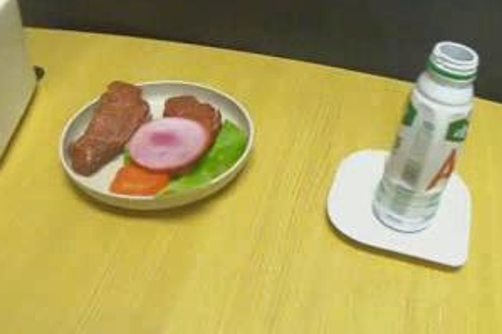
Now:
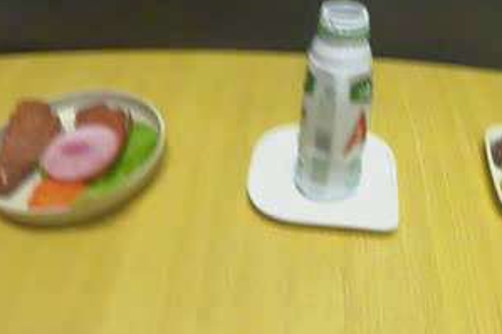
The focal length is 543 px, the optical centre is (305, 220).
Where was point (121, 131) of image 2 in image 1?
[209, 128]
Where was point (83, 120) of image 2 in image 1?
[172, 110]
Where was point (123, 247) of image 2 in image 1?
[198, 244]
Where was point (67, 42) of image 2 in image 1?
[161, 30]
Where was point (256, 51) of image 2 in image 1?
[347, 68]
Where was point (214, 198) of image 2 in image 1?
[292, 209]
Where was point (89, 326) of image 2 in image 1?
[157, 316]
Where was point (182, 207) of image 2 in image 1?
[260, 213]
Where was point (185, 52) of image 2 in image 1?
[279, 58]
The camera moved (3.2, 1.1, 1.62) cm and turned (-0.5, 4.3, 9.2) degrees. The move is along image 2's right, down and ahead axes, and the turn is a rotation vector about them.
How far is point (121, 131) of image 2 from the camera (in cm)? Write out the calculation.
In image 1: (209, 128)
Lens distortion: too large to triangulate
Estimated depth: about 47.5 cm
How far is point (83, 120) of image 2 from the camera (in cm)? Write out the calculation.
In image 1: (172, 110)
Lens distortion: too large to triangulate
Estimated depth: about 49.7 cm
